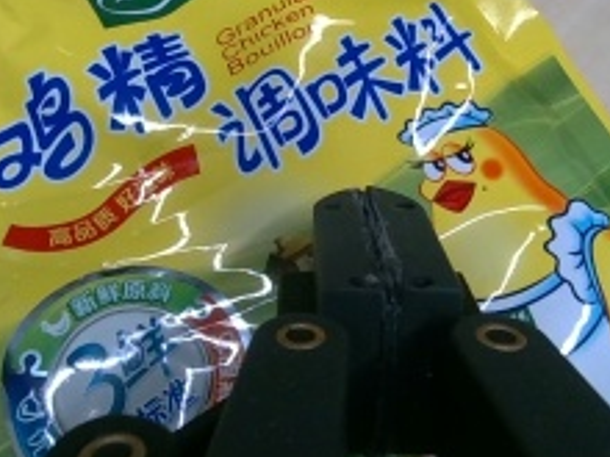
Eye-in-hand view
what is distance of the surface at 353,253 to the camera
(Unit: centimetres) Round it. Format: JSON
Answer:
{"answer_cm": 8}
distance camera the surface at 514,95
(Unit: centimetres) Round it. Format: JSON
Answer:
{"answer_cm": 12}
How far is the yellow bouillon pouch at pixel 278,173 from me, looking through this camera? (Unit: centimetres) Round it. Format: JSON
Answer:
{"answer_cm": 11}
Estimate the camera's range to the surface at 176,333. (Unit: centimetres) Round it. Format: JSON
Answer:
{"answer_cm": 10}
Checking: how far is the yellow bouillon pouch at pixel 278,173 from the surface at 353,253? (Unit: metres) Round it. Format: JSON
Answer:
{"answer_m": 0.03}
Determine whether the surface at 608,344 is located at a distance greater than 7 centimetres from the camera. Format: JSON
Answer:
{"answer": true}
